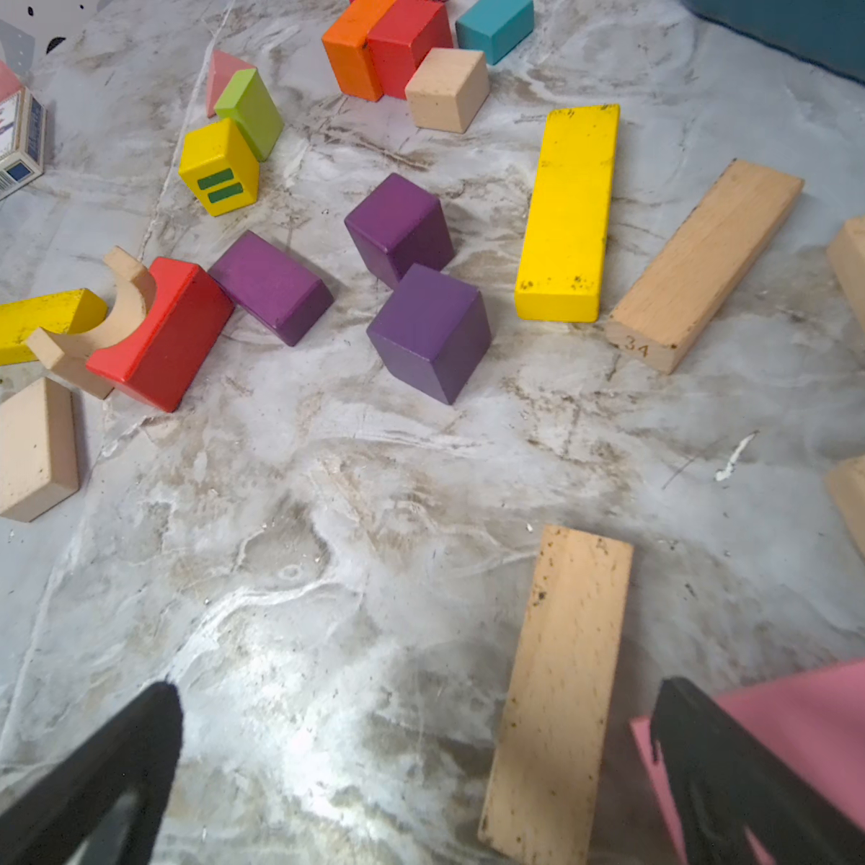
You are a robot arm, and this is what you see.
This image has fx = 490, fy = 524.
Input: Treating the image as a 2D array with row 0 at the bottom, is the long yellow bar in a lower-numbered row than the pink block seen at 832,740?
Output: no
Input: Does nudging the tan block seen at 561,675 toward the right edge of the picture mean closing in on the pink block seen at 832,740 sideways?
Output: yes
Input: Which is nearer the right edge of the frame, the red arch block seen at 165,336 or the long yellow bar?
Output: the long yellow bar
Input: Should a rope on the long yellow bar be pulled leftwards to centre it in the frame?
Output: yes
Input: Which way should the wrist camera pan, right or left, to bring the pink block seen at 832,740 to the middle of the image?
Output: right
